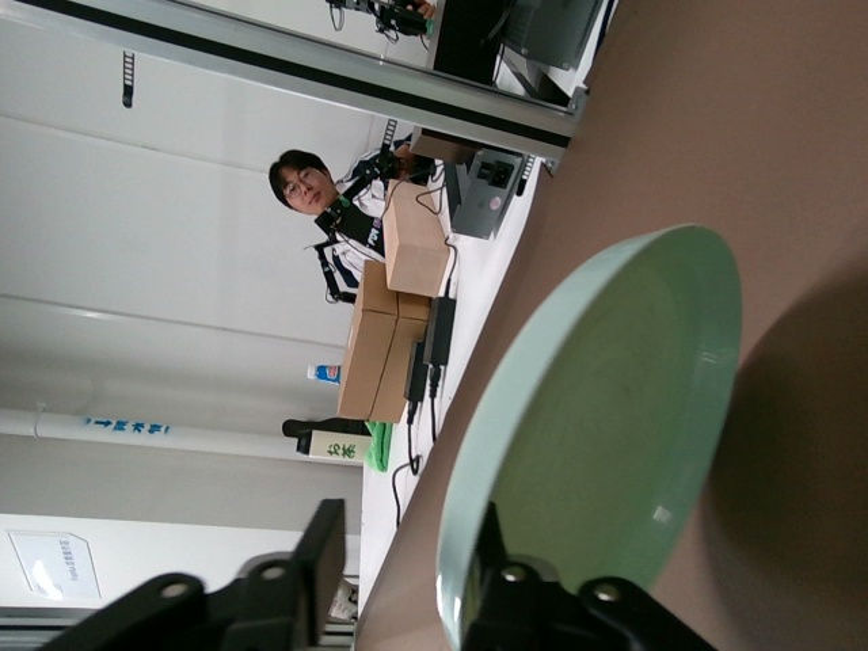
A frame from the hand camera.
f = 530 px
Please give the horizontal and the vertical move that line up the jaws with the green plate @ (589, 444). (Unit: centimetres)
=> The horizontal and vertical correction to target the green plate is 6.6 centimeters right and 1.8 centimeters up.
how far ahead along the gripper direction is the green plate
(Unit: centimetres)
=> Looking down the gripper's axis, the fingertips are behind the green plate by 3.1 centimeters.
